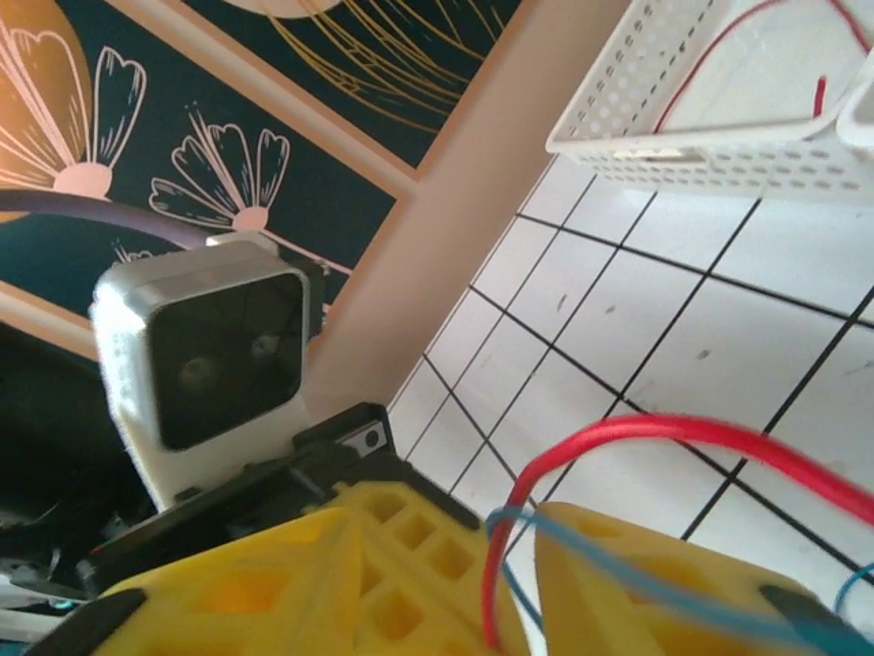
### Quick check: fingertips to the white basket at (710, 157), along the approach axis, how far? (Unit: centimetres)
About 26.1 centimeters

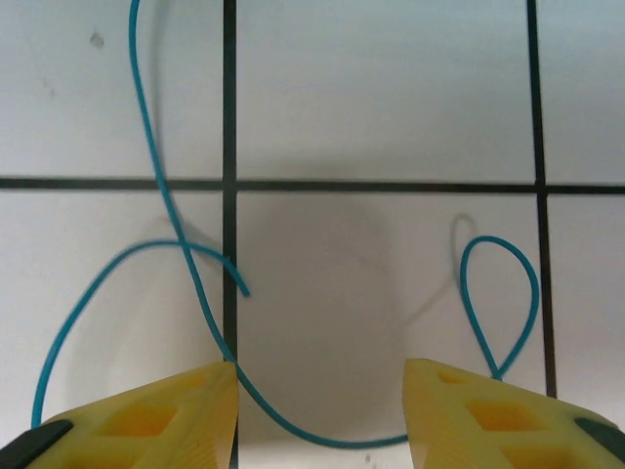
### Quick check: fingertips to the white tiles, along the approach axis, how far? (Unit: centimetres)
About 5.9 centimeters

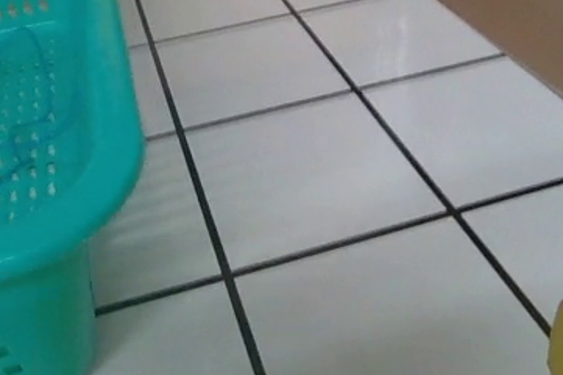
### Quick check: fingertips to the teal basket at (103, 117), along the approach axis, how far? (Unit: centimetres)
About 7.0 centimeters

